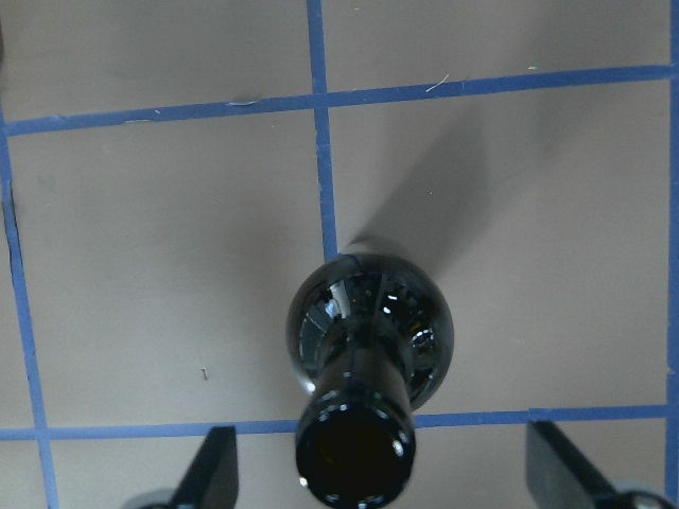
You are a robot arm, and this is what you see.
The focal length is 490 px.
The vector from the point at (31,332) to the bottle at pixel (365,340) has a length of 329 millimeters.
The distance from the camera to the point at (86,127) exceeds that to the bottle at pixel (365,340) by 189 millimeters.
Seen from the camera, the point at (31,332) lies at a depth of 379 millimeters.
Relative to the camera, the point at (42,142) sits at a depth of 360 millimeters.
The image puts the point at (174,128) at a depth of 353 millimeters.
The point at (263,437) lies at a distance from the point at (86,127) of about 266 millimeters.
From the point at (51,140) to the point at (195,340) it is 182 millimeters.
